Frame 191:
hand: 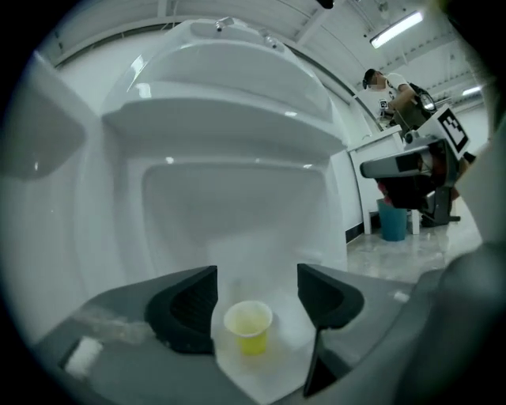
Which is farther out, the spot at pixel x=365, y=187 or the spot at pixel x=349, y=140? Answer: the spot at pixel x=349, y=140
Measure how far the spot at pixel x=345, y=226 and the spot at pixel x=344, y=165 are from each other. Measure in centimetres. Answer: approximately 48.0 cm
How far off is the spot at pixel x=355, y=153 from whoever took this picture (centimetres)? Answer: approximately 82.0 cm
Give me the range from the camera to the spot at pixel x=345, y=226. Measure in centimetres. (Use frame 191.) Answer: approximately 73.1 cm
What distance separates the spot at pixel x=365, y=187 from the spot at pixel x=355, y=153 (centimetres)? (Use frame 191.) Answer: approximately 31.2 cm
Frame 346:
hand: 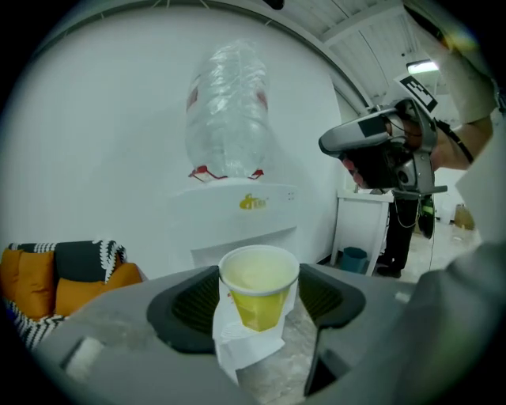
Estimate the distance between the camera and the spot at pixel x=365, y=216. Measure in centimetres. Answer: approximately 85.4 cm
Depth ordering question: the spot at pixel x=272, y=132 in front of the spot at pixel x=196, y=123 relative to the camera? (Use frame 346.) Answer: no
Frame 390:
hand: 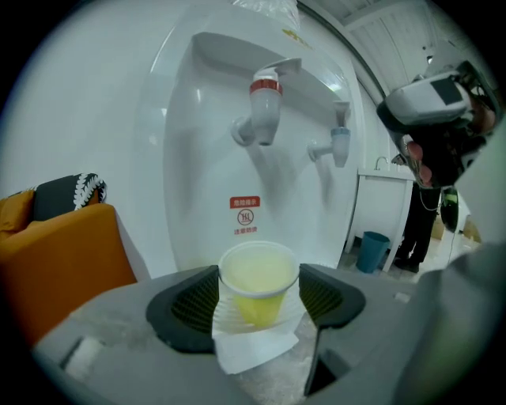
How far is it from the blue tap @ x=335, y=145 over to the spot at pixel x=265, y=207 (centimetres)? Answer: approximately 16.7 cm
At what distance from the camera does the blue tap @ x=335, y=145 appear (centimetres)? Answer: approximately 17.1 cm
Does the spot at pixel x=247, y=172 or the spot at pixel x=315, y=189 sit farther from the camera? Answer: the spot at pixel x=315, y=189
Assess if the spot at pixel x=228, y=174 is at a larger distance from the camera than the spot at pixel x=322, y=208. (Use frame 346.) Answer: no
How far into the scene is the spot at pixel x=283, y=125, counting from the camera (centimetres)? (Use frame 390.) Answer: approximately 13.6 cm
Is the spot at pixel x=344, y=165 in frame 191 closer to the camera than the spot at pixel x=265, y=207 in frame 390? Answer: no
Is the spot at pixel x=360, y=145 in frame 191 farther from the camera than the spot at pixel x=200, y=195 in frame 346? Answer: yes
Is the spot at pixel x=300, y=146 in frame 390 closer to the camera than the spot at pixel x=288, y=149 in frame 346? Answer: yes
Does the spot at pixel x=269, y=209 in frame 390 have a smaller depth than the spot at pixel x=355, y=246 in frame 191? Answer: yes
